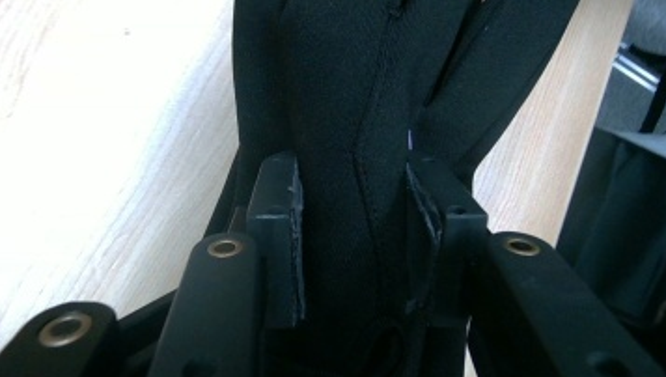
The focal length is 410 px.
* **pixel [377, 181] depth:** 9.3 centimetres.
* **camera-to-black glove at [364, 81] distance:** 9.4 centimetres.
* **pixel [209, 34] depth value:** 19.7 centimetres.
* **depth reading for pixel [471, 262]:** 8.1 centimetres.
